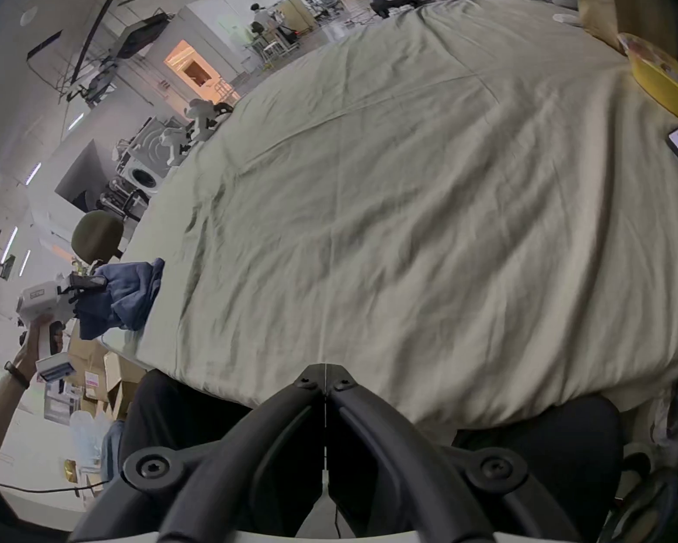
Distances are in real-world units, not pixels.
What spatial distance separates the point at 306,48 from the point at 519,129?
17.305ft

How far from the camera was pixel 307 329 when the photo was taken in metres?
0.19

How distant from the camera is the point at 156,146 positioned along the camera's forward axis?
1.95 m

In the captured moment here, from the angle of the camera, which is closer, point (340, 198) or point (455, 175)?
point (455, 175)

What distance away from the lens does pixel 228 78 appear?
5.12 metres

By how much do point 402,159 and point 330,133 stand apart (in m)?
0.14

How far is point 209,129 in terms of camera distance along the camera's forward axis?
0.81m

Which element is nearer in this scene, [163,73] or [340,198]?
[340,198]

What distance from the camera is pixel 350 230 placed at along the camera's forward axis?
0.707ft

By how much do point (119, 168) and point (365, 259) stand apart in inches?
126.43

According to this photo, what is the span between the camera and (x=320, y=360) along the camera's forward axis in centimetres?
17.6

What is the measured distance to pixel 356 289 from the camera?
0.617 ft

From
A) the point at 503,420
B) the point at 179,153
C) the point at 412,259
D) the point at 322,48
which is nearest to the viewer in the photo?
the point at 503,420

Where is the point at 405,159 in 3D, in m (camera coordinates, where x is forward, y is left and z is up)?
(0.222, -0.066, 0.109)

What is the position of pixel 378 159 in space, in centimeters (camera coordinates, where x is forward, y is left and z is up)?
(24.0, -4.2, 11.7)

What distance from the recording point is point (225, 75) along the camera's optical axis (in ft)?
16.49

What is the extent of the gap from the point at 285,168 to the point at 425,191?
21.3 centimetres

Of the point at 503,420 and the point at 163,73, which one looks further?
the point at 163,73

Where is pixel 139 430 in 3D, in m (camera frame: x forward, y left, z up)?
(0.201, 0.248, -0.205)

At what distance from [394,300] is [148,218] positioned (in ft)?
3.36

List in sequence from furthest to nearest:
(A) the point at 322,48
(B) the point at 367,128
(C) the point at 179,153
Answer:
(C) the point at 179,153, (A) the point at 322,48, (B) the point at 367,128

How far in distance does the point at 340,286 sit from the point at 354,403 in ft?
0.41

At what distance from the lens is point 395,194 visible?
0.685 feet
